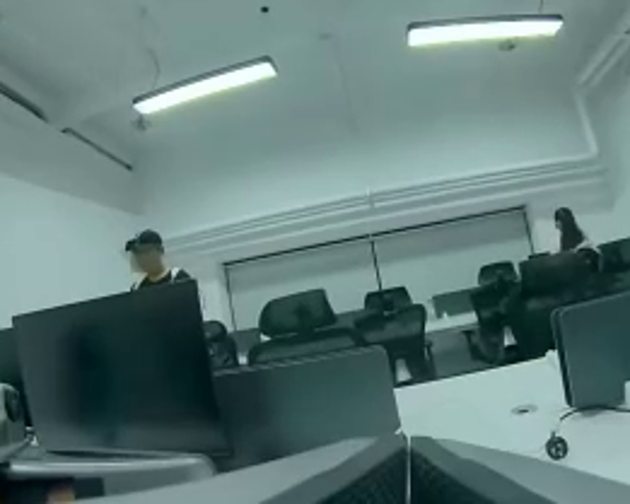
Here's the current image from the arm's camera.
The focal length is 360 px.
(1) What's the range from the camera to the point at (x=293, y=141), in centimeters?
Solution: around 369.5 centimeters
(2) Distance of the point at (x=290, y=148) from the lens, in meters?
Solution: around 3.694 meters
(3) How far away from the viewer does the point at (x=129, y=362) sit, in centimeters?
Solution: around 75.4 centimeters
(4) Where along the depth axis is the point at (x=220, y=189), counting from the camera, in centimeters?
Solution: around 387.6 centimeters
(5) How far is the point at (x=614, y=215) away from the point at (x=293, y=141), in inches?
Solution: around 138.0 inches
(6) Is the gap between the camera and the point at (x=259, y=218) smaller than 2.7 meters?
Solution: no
